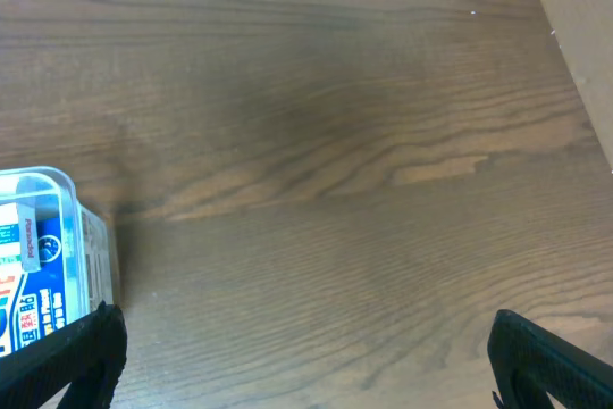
Input: The container near x=76, y=238 is to the right of the end effector, true? (Y/N)
Output: N
Input: How far forward is the container near x=76, y=238, measured from the fingertips along where the gripper points, in mm?
Output: approx. 135 millimetres
